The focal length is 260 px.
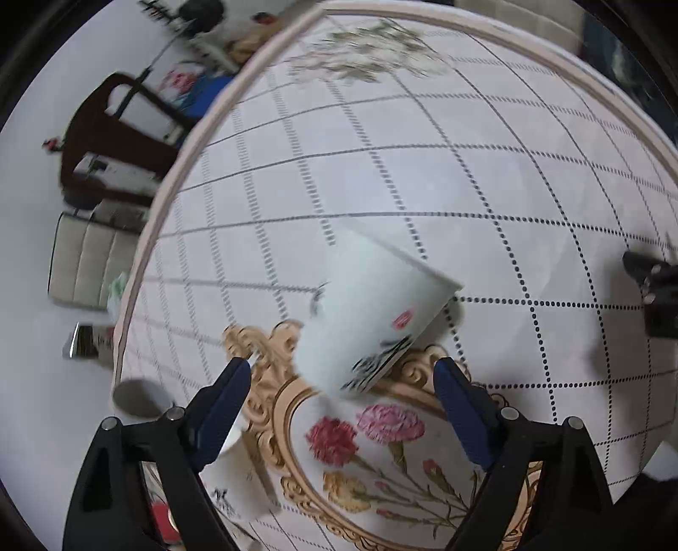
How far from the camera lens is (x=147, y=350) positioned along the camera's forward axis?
0.281m

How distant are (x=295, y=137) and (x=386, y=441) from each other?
26.6cm

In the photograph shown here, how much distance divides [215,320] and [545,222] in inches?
11.37

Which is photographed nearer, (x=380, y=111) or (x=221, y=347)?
(x=380, y=111)

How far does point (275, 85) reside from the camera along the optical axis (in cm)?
22.8

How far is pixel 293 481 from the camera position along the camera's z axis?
19.1 centimetres

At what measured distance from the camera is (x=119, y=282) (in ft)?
2.459

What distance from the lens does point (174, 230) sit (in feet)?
0.873

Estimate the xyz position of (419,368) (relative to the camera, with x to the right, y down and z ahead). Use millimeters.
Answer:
(52, 55, 162)

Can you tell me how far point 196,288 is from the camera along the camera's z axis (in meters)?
0.242

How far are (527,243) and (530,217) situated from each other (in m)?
0.019

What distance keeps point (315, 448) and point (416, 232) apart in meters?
0.186

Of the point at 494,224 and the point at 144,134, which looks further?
the point at 144,134

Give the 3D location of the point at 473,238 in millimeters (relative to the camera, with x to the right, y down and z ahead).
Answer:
(88, -32, 154)

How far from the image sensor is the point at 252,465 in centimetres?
18.9

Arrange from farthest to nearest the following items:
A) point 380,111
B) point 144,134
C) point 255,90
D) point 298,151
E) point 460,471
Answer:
point 144,134, point 255,90, point 298,151, point 380,111, point 460,471

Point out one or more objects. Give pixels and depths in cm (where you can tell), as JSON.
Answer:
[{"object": "dark wooden chair", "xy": [115, 148]}, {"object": "grey cup", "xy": [138, 399], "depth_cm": 22.2}, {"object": "white paper cup", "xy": [373, 318], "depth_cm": 11.6}, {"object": "gold floral medallion", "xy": [373, 462], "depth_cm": 16.7}]

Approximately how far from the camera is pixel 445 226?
162mm
